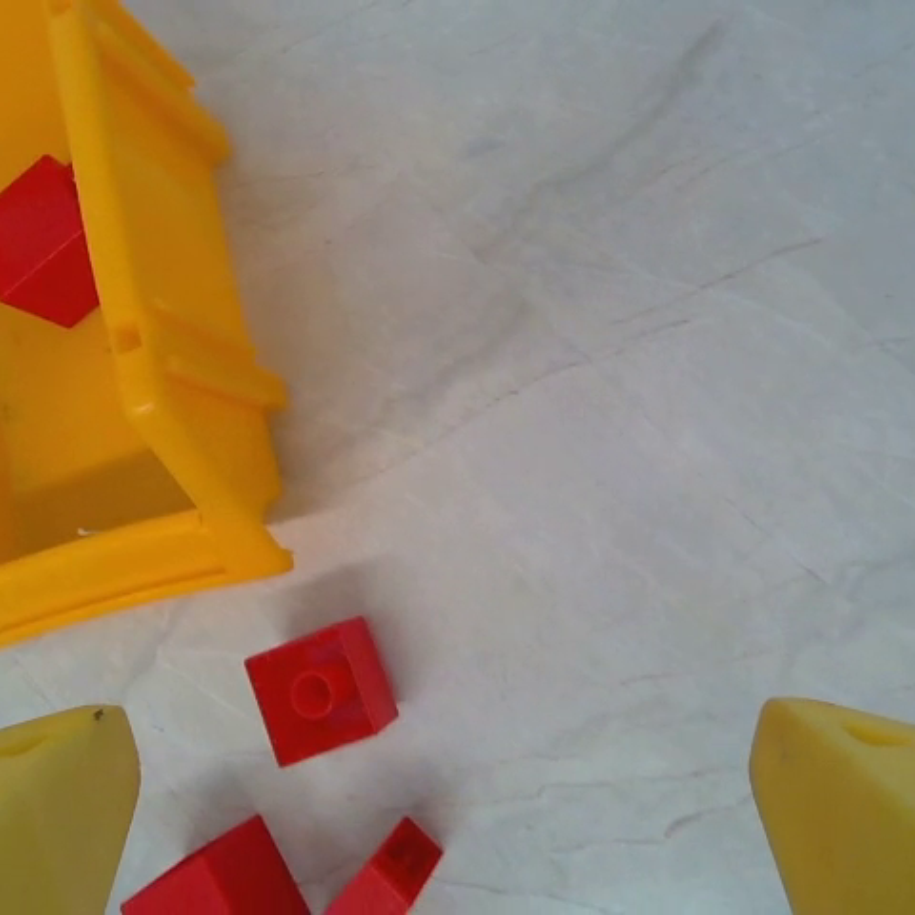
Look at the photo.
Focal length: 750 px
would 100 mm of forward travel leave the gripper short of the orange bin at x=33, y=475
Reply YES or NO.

YES

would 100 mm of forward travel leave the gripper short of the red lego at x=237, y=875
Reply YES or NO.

NO

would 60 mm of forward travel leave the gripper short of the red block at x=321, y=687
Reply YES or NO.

YES

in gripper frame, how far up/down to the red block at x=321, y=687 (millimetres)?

77 mm down

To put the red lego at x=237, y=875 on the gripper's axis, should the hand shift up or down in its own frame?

Down

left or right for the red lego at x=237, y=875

Left

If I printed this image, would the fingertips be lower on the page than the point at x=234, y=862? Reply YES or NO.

NO

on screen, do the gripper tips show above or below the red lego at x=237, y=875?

Above

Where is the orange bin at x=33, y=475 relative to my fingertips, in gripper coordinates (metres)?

0.141 m left, then 0.047 m down, then 0.162 m forward

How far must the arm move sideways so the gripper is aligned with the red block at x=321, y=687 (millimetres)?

32 mm left

